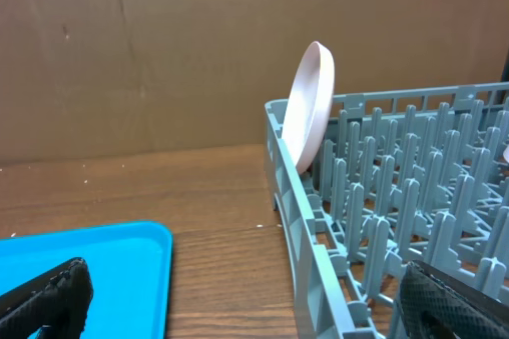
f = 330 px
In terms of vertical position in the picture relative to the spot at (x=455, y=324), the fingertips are further up.
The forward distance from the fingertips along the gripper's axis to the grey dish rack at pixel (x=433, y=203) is 27.0 cm.
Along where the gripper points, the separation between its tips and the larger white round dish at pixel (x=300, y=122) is 38.7 cm.
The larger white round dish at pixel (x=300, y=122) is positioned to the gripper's right.
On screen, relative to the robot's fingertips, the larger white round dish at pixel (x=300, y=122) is higher.
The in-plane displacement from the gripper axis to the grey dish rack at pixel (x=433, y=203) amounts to 23.1 cm right and 14.6 cm down.
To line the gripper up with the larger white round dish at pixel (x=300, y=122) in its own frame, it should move 7.9 cm right and 8.1 cm down.
